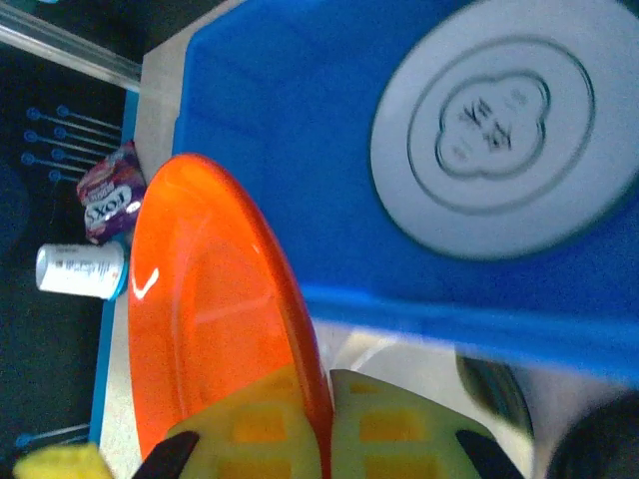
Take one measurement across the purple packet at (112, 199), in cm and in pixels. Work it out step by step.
True size ≈ 12.2 cm
Edge pixels: (101, 160), (122, 231)
Apparent size = √((122 - 101)² + (231 - 160)²) = 74 px
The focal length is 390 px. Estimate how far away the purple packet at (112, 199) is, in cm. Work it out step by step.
Depth = focal length × true size / apparent size = 390 × 12.2 / 74 = 64.3 cm
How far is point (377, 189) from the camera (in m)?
0.29
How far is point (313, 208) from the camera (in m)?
0.36
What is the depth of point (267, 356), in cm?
13.3
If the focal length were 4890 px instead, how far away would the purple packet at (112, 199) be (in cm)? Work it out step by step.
Depth = focal length × true size / apparent size = 4890 × 12.2 / 74 = 806.2 cm
